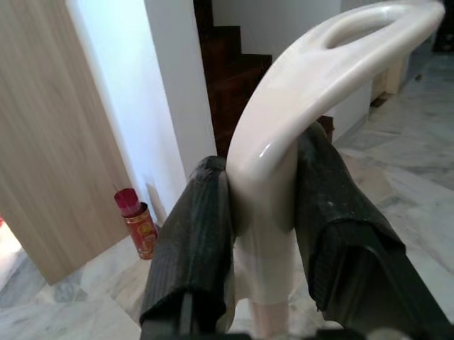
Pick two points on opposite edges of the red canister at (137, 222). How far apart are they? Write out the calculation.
Real span ≈ 8.5 cm
Endpoints: (128, 227), (150, 218)
Apparent span = √((150 - 128)² + (227 - 218)²) = 24 px
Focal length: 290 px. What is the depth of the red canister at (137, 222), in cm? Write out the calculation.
Distance from the camera = focal length × real span / apparent span = 290 × 8.5 / 24 = 102.7 cm
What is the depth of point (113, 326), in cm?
91.1
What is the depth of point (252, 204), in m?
0.073
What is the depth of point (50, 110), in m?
0.940
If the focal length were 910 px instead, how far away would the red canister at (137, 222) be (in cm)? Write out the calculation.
Distance from the camera = focal length × real span / apparent span = 910 × 8.5 / 24 = 322.3 cm
